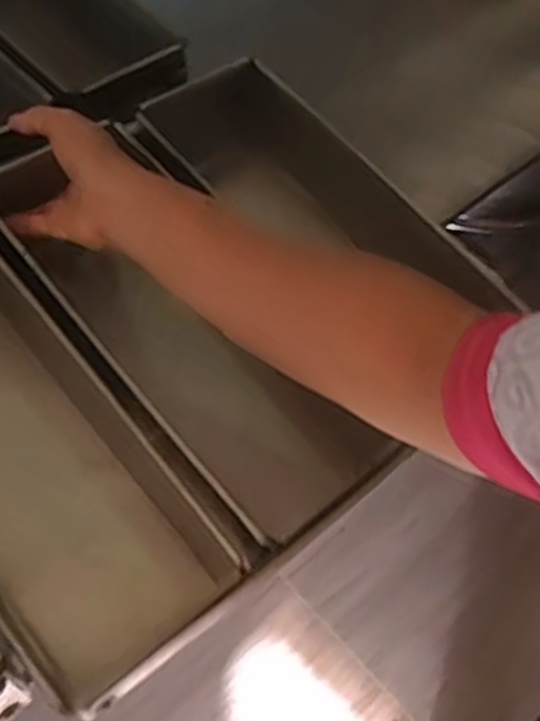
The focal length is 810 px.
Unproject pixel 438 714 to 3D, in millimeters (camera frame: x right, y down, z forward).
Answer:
(259, 539, 1228)

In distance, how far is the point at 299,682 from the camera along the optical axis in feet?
4.18

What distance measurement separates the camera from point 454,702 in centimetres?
122.5

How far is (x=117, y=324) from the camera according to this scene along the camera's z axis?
24.05 inches

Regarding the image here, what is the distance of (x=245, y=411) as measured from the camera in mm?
591

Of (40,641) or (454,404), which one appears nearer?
(454,404)

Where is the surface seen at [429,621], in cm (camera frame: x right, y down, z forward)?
(25.0, 40.6, 125.0)

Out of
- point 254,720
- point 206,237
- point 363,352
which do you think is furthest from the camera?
point 254,720

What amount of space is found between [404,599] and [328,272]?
96.3 cm

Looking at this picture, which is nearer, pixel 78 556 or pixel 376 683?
pixel 78 556

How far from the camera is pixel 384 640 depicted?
1274 mm

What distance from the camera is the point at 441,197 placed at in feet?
2.36

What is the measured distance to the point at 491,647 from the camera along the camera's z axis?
3.994 ft

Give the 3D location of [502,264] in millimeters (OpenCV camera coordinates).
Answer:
(468, -191, 1579)

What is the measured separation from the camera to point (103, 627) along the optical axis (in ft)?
1.66

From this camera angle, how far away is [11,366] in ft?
1.91

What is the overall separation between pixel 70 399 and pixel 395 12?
0.56 meters

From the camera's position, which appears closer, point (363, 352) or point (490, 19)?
point (363, 352)

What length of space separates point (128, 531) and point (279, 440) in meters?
0.12

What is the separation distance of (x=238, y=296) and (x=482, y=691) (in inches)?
39.66

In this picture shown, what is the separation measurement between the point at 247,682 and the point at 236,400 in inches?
31.90

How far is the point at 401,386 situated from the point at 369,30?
2.033 feet

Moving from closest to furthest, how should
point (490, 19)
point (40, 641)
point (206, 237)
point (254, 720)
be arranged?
1. point (206, 237)
2. point (40, 641)
3. point (490, 19)
4. point (254, 720)
